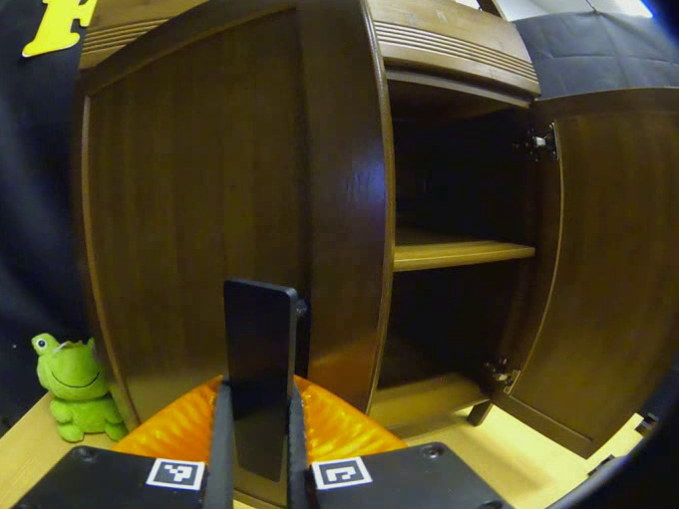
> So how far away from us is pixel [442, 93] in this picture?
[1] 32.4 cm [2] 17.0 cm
1
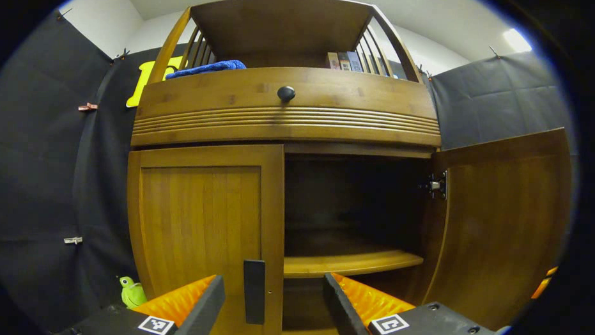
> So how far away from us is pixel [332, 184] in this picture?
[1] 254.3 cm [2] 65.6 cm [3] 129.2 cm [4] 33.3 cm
2
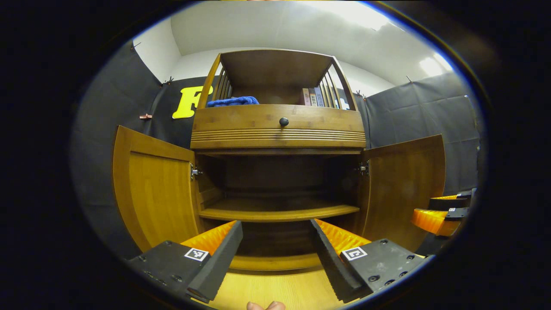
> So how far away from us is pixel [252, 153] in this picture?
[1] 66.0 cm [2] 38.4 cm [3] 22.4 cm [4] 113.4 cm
2
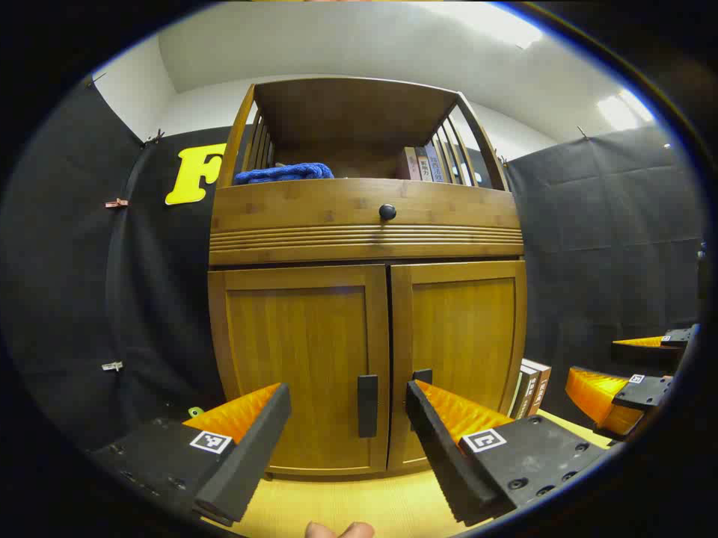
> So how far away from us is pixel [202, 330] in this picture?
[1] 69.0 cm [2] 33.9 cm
1
